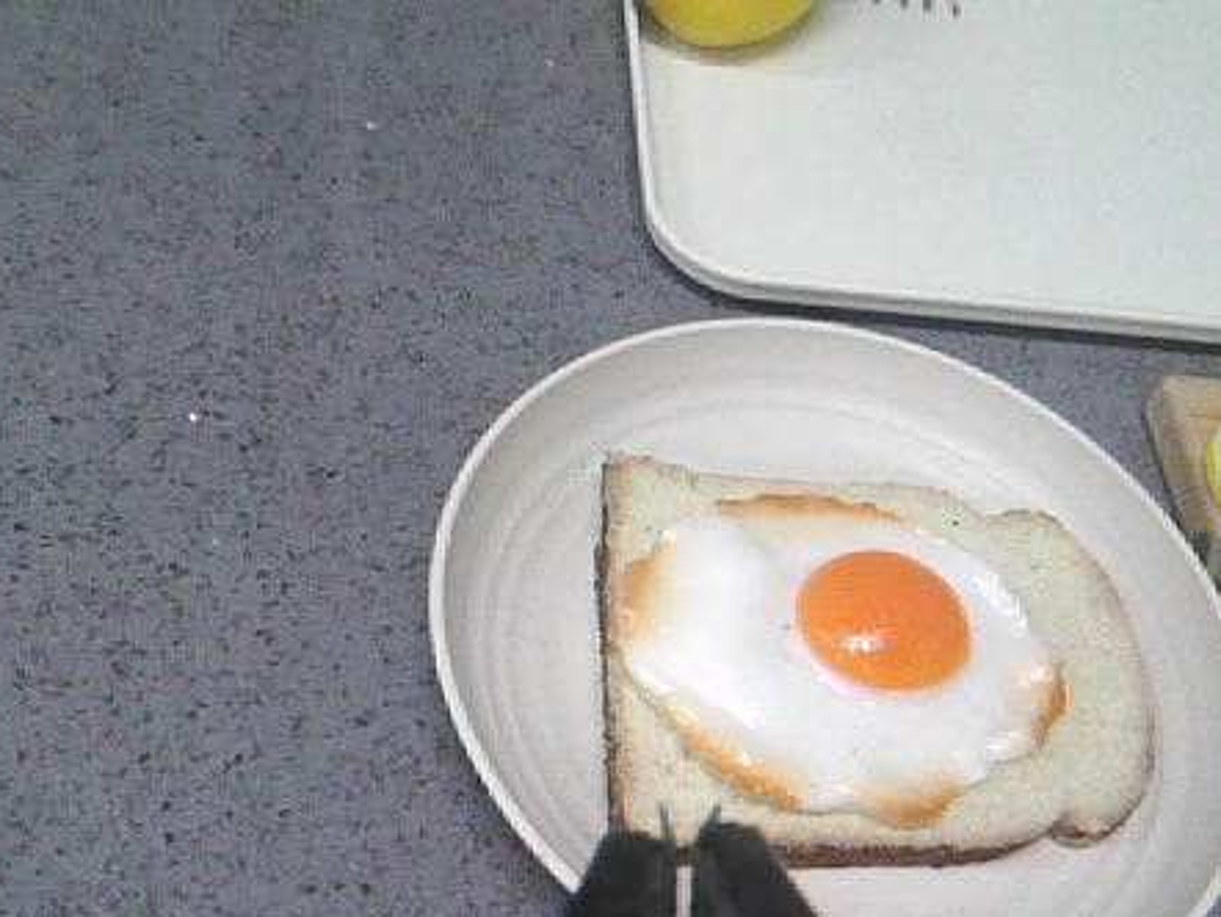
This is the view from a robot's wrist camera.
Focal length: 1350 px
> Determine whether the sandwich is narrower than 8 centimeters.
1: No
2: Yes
1
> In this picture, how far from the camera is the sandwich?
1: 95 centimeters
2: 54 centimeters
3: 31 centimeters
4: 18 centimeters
3
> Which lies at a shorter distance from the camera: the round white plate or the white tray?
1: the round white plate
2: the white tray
1
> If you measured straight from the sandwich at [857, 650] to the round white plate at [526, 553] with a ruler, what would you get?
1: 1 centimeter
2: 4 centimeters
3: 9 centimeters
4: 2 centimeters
3
